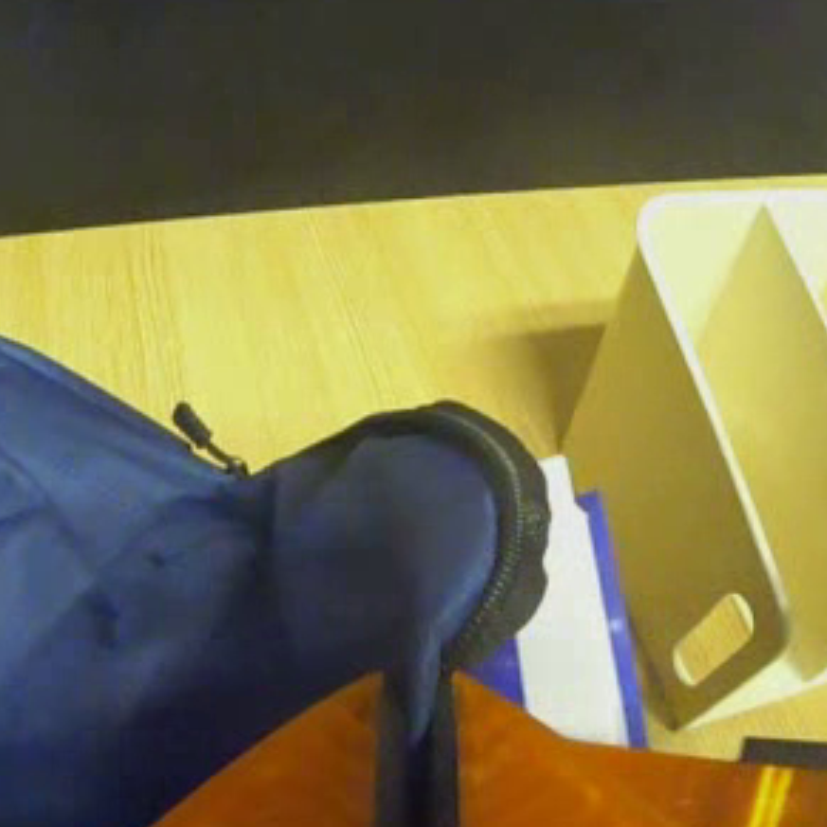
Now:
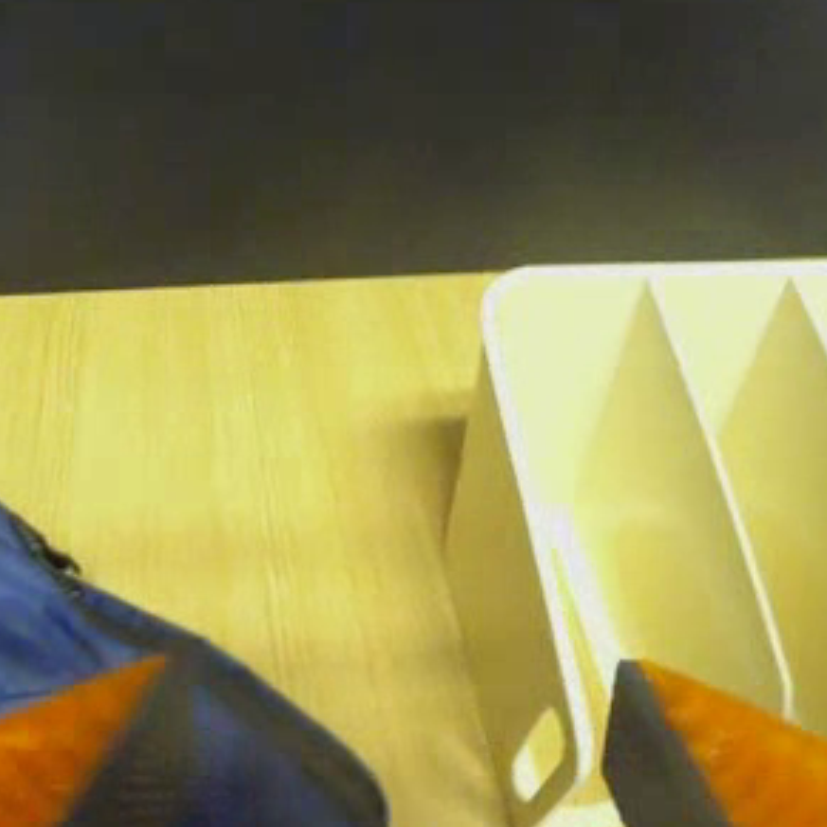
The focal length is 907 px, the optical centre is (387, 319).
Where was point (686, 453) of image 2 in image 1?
[808, 359]
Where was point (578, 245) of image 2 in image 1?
[631, 167]
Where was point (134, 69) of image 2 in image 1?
[242, 1]
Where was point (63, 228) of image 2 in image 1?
[147, 160]
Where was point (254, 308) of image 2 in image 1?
[335, 232]
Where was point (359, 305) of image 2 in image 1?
[435, 227]
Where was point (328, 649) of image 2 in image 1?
hidden
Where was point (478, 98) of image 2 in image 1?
[564, 31]
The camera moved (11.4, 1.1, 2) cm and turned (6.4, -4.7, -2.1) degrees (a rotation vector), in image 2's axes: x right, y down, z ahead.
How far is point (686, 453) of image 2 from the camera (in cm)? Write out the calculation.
In image 1: (808, 359)
Lens distortion: too large to triangulate
Depth ≈ 38.2 cm
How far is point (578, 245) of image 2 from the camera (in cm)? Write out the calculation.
In image 1: (631, 167)
Lens distortion: too large to triangulate
Depth ≈ 68.0 cm
